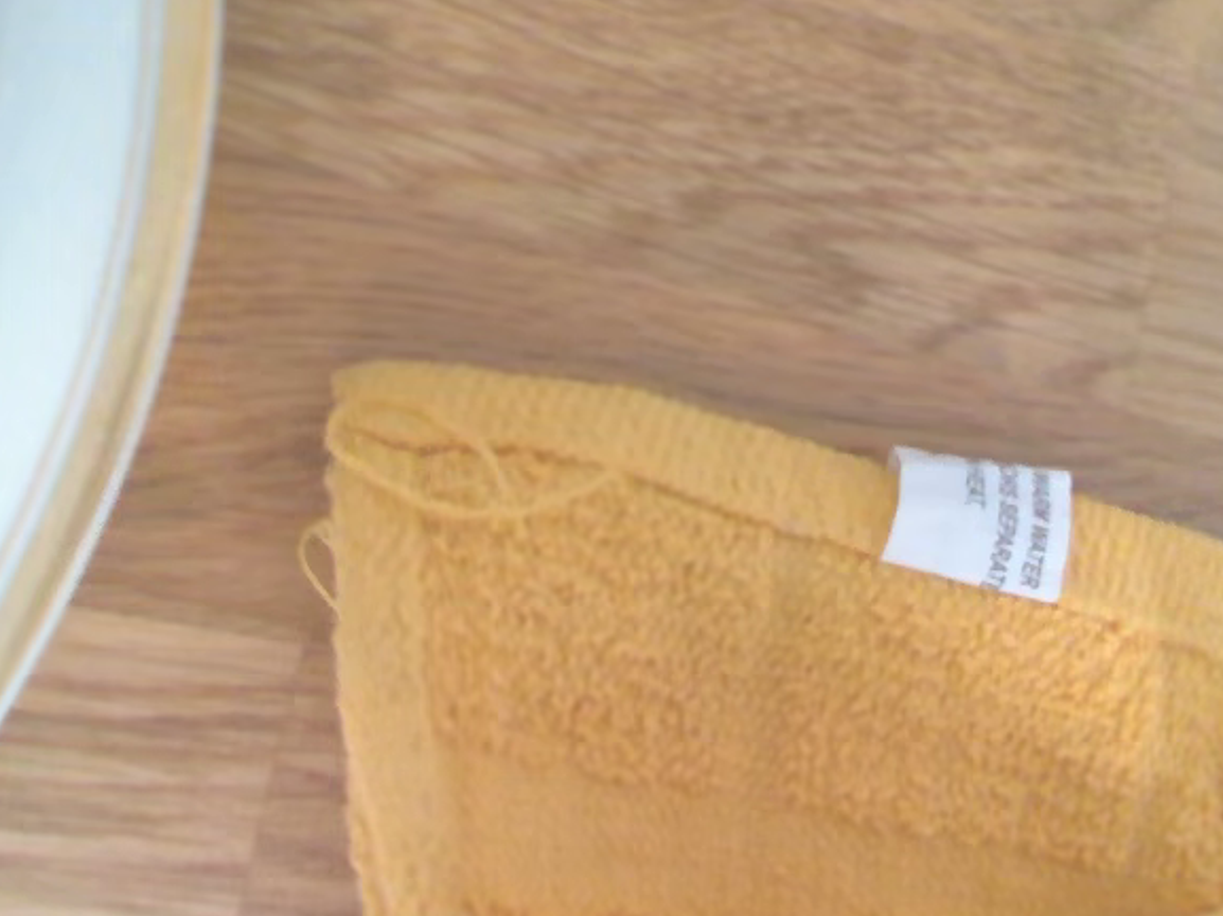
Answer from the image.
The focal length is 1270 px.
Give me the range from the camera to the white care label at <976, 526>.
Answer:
15.3 centimeters
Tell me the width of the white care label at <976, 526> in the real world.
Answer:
1.5 centimeters
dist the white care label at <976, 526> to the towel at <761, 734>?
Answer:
3.6 centimeters
